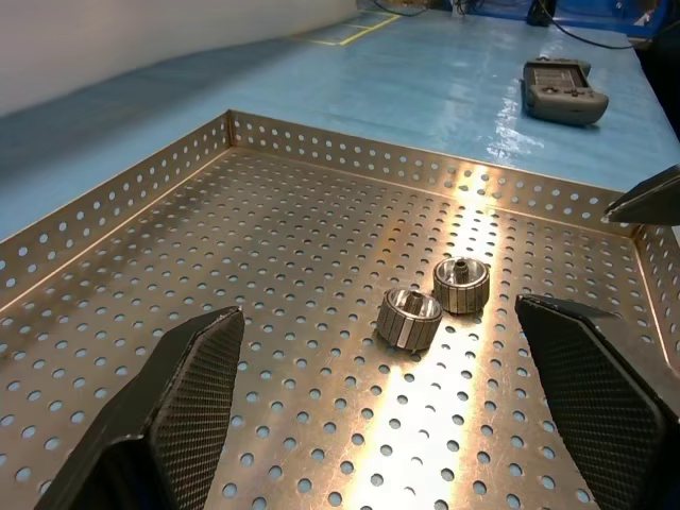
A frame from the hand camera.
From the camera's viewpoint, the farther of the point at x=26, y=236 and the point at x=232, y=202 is the point at x=232, y=202.
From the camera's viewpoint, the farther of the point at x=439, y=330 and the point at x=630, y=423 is the point at x=439, y=330.
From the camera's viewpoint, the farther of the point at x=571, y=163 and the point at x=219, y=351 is the point at x=571, y=163.
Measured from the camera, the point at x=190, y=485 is 0.069 m away.
